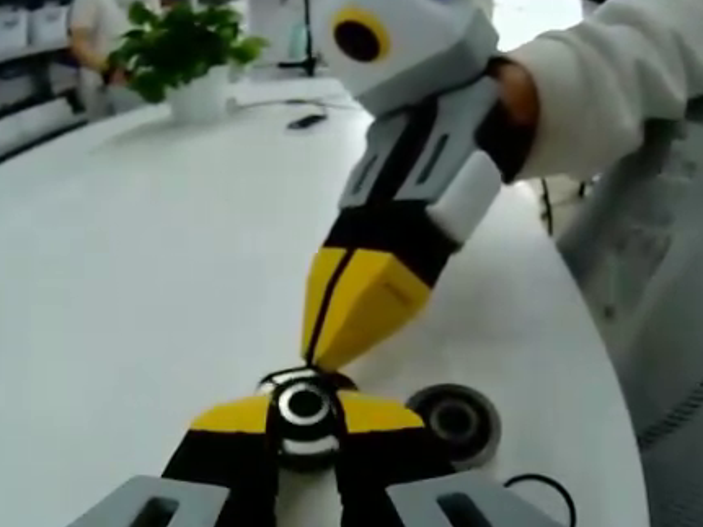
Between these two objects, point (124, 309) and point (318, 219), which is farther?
point (318, 219)

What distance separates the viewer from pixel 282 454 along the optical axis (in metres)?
0.11

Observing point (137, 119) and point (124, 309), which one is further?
point (137, 119)

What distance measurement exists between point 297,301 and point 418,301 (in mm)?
98

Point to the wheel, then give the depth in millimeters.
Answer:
[304, 407], 119 millimeters

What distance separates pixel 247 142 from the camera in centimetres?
50.4

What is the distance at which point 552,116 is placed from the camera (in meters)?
0.15

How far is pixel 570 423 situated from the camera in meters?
0.13

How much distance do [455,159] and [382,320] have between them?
0.208 feet

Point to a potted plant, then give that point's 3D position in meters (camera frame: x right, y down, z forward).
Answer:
(178,43), at (-0.334, -0.441, 0.527)

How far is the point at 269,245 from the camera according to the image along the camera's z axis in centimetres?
25.4

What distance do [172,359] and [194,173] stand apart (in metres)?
0.29

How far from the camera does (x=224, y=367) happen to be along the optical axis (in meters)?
0.16

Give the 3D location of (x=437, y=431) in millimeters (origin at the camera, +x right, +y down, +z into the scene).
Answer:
(34, 63, 117)

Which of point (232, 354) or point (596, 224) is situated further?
point (596, 224)

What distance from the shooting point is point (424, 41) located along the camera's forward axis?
11.9 cm

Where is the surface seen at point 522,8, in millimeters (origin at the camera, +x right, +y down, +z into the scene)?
(2543, -3346, 3387)

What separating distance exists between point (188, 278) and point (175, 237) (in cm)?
6.3

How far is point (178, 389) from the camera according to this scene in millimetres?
144
